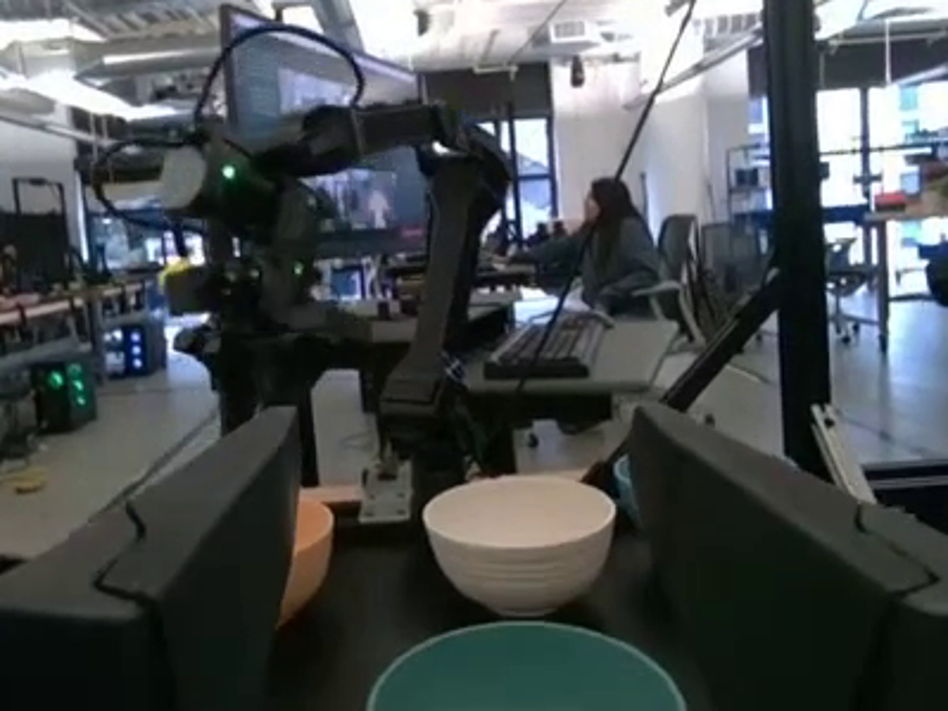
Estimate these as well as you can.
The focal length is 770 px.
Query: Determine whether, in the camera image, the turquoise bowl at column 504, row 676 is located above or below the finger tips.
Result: Below.
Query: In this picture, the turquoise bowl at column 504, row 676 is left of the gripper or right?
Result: Right.
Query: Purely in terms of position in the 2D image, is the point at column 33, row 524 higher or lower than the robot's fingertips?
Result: Lower.
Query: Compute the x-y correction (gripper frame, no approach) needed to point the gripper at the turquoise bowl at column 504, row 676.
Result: 1.9 in to the right; 11.2 in down.
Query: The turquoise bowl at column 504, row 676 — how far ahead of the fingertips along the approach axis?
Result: 9.4 in.
